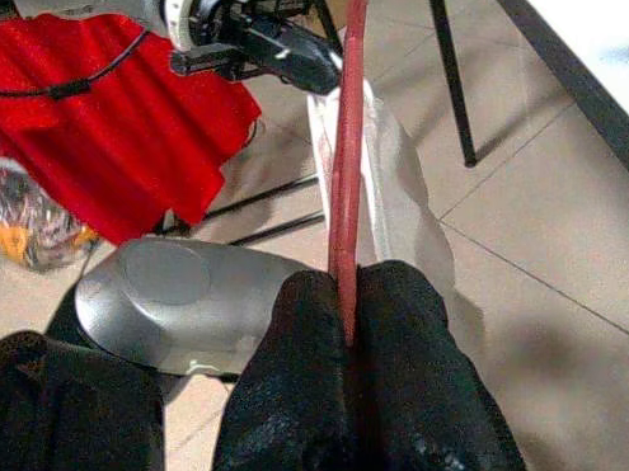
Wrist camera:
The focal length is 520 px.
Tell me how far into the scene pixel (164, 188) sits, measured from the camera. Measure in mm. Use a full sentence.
In this image, the depth of pixel (164, 188) is roughly 1085mm.
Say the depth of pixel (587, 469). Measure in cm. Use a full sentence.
Pixel (587, 469) is at a depth of 73cm.
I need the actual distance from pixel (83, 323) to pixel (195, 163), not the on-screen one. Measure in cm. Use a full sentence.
A straight line from pixel (83, 323) to pixel (195, 163) would be 82cm long.
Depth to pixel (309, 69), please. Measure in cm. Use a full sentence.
Along the camera's viewing axis, pixel (309, 69) is 30cm out.
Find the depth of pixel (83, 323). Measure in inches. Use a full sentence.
From the viewpoint of this photo, pixel (83, 323) is 12in away.
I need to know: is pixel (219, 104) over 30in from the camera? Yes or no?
Yes
